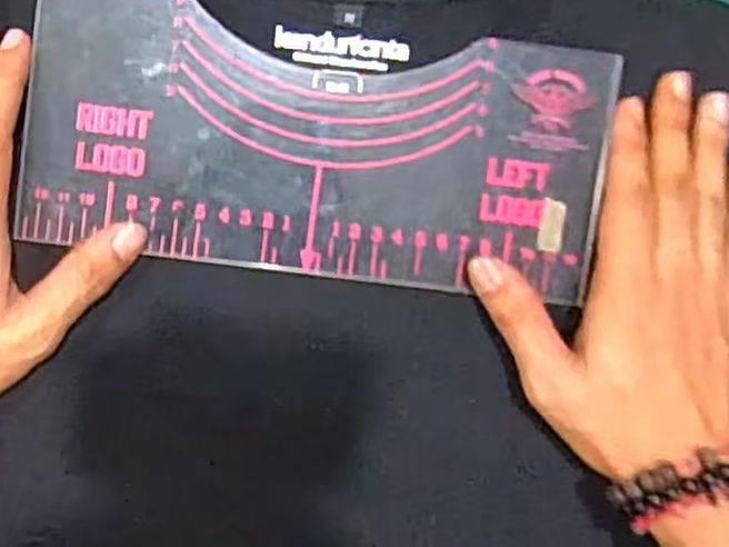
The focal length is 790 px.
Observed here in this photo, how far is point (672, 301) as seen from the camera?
0.355m

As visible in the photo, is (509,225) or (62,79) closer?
(62,79)

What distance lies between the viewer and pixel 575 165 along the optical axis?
371 mm

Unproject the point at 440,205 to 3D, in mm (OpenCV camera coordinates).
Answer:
(34, -31, 362)

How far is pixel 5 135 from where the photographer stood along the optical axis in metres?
0.310

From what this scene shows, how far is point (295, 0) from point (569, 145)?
0.139 m

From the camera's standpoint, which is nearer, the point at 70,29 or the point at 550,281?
the point at 70,29

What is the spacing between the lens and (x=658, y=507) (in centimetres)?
34.8

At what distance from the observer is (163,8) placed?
0.330m

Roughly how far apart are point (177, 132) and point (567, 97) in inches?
6.90

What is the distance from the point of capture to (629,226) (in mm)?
355

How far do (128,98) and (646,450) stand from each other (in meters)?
0.267

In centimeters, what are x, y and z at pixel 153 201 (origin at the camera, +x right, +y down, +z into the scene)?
(-9.2, -3.1, 34.1)

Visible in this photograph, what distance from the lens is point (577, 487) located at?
1.306 feet

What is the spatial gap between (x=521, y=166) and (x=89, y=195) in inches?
7.61

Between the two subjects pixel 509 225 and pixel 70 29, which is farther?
pixel 509 225

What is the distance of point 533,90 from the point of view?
360 mm

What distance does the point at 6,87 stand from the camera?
311 mm

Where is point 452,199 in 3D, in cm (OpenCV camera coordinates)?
(4.0, -3.4, 36.3)

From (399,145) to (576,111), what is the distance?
0.082m

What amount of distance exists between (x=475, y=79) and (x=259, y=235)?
119mm
